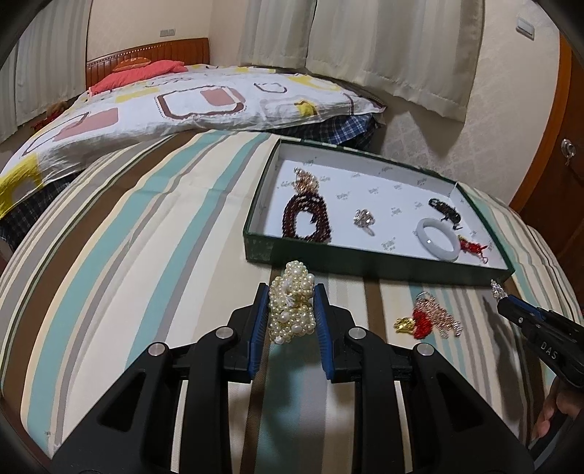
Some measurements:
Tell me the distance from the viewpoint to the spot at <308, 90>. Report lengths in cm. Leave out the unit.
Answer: 74.7
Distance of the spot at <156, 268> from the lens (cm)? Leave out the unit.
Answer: 17.2
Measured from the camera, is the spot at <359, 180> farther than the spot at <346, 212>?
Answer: Yes.
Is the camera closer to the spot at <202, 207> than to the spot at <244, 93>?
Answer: Yes.
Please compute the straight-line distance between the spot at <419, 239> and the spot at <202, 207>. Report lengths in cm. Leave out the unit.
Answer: 25.7
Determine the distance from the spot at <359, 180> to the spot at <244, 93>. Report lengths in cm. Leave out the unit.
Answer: 54.6
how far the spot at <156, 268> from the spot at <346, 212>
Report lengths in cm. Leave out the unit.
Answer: 21.4
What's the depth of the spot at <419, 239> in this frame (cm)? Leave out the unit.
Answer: 24.2
